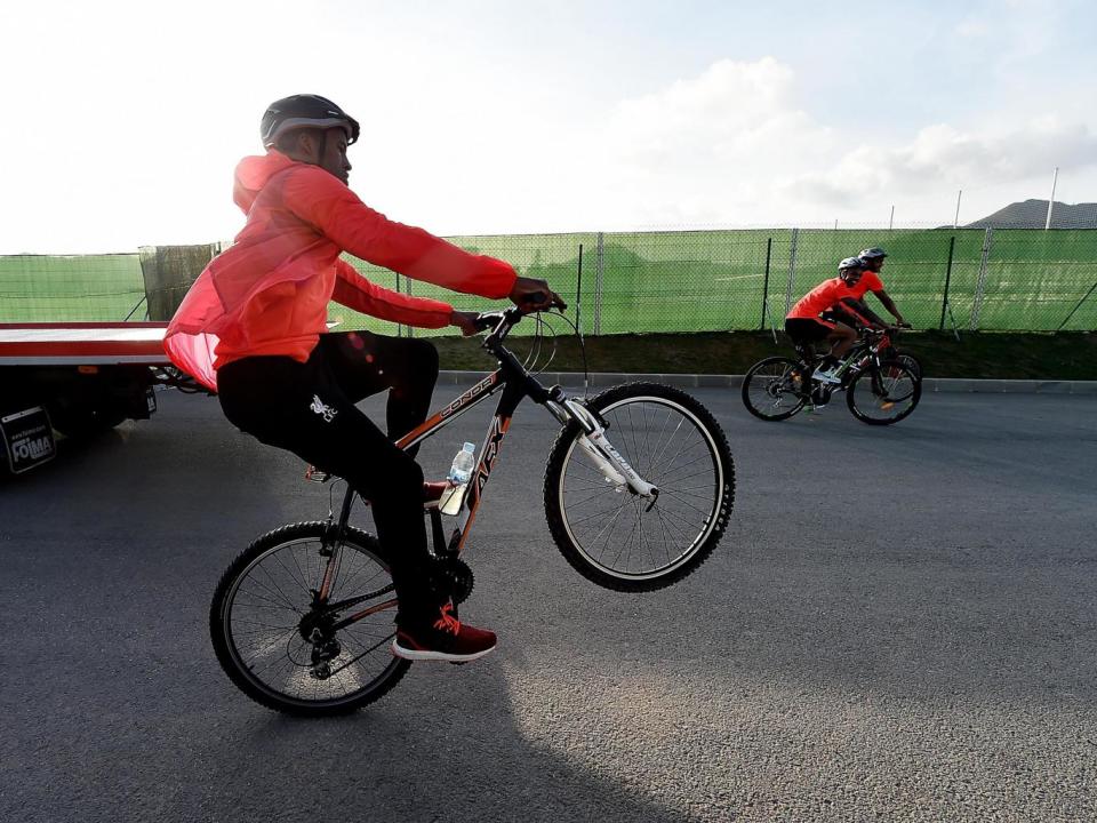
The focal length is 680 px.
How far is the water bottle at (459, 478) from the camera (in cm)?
259.8
